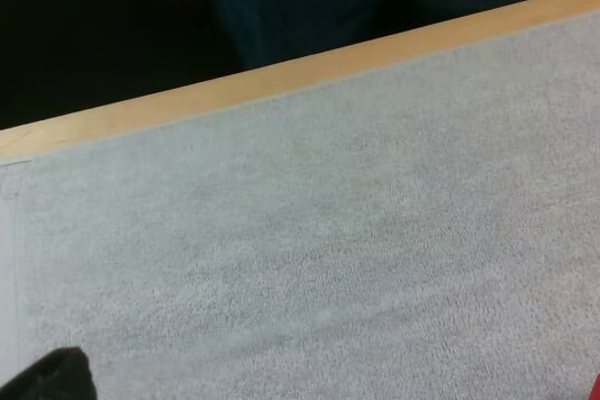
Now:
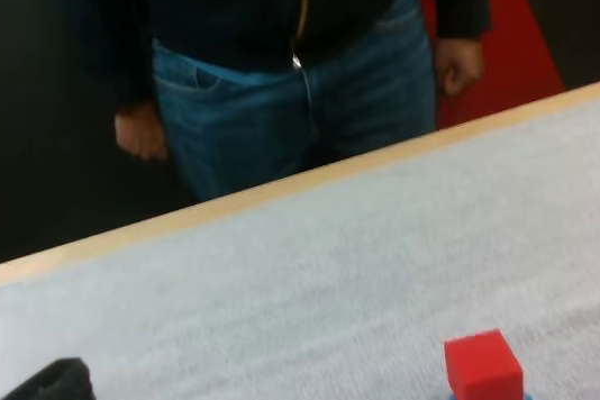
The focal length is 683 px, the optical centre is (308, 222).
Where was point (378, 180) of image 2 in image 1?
[475, 62]
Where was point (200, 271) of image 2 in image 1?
[249, 173]
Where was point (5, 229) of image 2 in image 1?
[3, 57]
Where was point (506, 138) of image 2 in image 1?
out of view
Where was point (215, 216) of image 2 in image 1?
[265, 93]
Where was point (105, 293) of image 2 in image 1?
[132, 191]
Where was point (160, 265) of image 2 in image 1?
[198, 158]
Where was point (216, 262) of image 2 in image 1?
[268, 162]
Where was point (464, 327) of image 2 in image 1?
[591, 301]
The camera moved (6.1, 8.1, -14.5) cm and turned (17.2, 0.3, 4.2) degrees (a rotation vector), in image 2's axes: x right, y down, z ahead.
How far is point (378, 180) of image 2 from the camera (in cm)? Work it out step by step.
Same point in image 1: (475, 62)
Lens distortion: small
Corrected for the turn = (475, 62) rotated by (-17.2, -0.3, -4.2) degrees = (462, 259)
Shift in x = 462 - 378 = 84 px
Pixels from centre = 462 - 308 = 154 px
Depth = (focal length * move right - pixels from centre * move ahead) / shift = (683 * 6.1 - 154 * (-14.5)) / 84 = (4166.3 - (-2233)) / 84 = 6399.3 / 84 = 76.2 cm
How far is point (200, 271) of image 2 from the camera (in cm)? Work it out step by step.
Same point in image 1: (249, 173)
Lens distortion: small
Corrected for the turn = (249, 173) rotated by (-17.2, -0.3, -4.2) degrees = (248, 386)
Shift in y = 386 - 271 = 115 px
Pixels from centre = 386 - 222 = 164 px
Depth = (focal length * move down - pixels from centre * move ahead) / shift = (683 * 8.1 - 164 * (-14.5)) / 115 = (5532.3 - (-2378)) / 115 = 7910.3 / 115 = 68.8 cm
